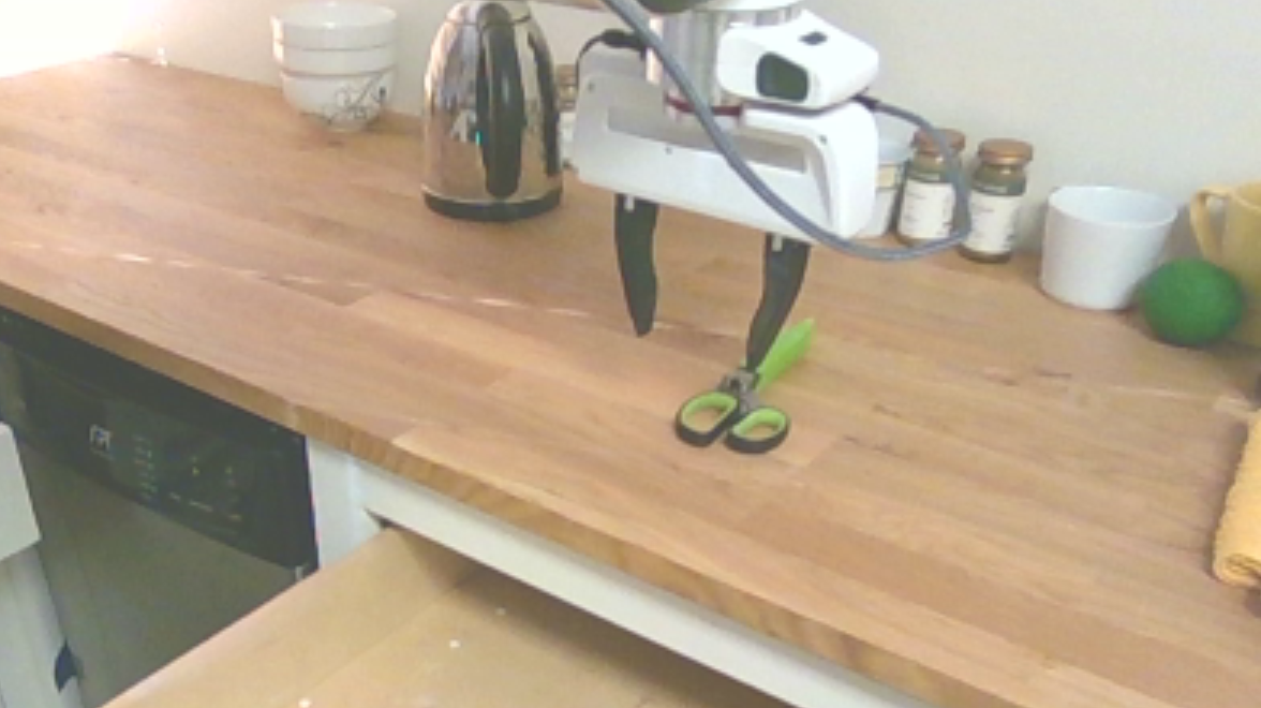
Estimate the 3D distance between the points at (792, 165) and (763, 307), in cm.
9.2
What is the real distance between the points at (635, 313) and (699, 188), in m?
0.109
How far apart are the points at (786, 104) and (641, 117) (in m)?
0.111
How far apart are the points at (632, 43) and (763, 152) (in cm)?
11.1
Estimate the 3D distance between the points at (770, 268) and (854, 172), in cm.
8.4
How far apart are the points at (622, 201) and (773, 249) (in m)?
0.111
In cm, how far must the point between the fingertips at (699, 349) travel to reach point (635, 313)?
4.9
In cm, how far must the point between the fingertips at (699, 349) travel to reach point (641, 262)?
6.8
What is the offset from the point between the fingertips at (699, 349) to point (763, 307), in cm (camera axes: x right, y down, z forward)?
2.8, -1.8, -6.1
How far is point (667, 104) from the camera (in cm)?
71.6
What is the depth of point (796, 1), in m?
0.671
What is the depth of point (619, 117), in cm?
75.5
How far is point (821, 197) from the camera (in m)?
0.683
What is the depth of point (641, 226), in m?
0.785
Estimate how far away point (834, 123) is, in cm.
65.5
